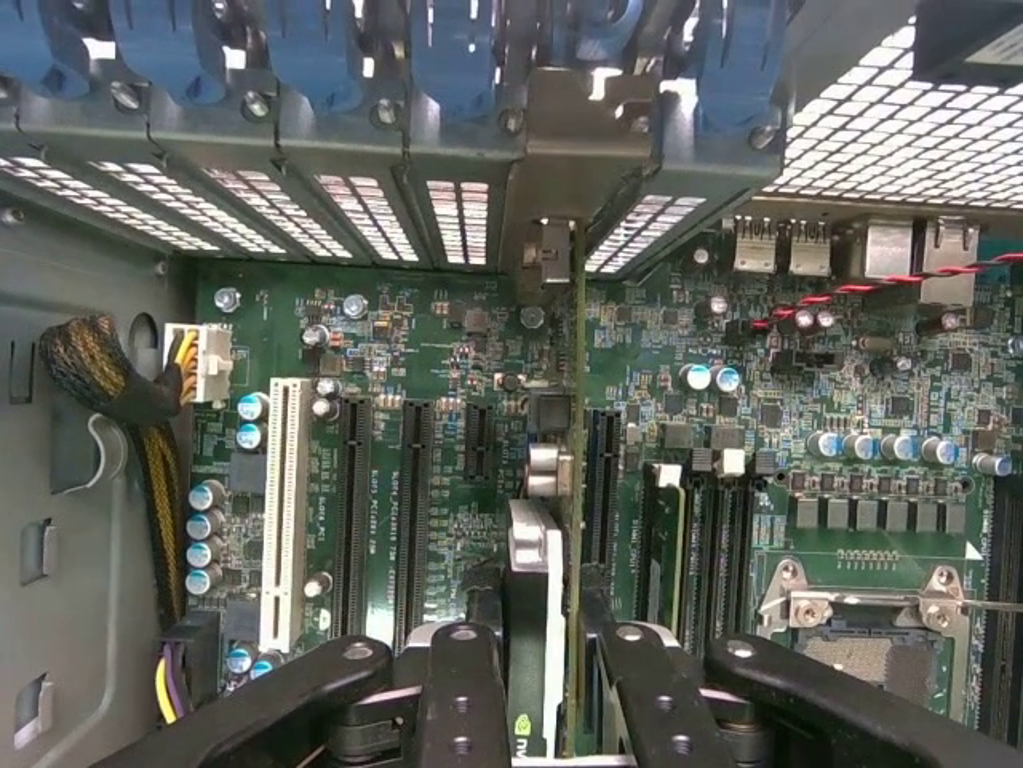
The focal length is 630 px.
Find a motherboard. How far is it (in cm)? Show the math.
Position in the image: (790, 472)
Opposite edges: (191, 457), (995, 491)
Size in the image = √((995 − 191)² + (491 − 457)²) = 805 px
Actual size ≈ 27.5 cm
Depth = focal length × actual size ÷ size in the image = 630 × 27.5 ÷ 805 = 21.5 cm
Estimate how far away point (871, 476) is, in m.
0.22
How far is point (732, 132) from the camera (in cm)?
10.0
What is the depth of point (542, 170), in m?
0.10
